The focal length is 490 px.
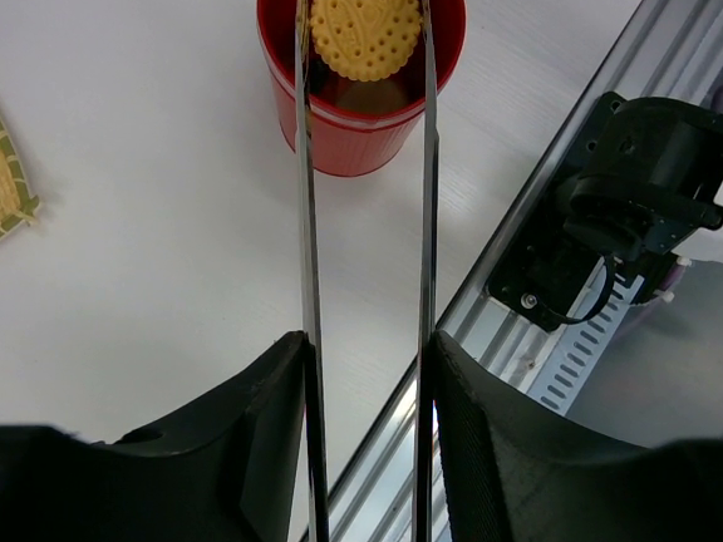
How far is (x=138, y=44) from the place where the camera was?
0.380m

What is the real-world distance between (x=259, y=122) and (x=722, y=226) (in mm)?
316

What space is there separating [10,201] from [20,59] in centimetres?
11.1

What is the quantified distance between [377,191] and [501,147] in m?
0.111

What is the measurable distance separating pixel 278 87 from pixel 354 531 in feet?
1.113

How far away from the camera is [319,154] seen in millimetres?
337

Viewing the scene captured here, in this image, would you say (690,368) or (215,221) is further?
(690,368)

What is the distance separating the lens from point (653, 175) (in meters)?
0.270

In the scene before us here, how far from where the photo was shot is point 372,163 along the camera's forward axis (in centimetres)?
35.9

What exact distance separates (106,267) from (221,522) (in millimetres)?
359

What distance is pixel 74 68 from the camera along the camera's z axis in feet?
1.230

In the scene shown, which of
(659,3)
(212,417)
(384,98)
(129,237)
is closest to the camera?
(212,417)

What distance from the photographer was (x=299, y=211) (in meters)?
0.391

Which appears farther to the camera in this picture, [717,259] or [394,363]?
[394,363]

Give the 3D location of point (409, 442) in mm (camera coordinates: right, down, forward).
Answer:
(40, 140, 399)

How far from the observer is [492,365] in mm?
404

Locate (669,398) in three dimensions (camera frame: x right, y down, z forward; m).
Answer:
(0.271, 0.112, 0.424)

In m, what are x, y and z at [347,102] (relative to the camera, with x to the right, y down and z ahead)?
(-0.011, -0.124, 0.361)

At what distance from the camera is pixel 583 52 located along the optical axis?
0.414 meters

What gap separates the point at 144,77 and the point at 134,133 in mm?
45

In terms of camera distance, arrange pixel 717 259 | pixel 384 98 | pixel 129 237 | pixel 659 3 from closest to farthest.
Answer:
pixel 717 259, pixel 384 98, pixel 129 237, pixel 659 3

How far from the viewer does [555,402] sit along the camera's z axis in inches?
16.08

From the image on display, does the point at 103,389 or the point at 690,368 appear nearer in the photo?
the point at 103,389
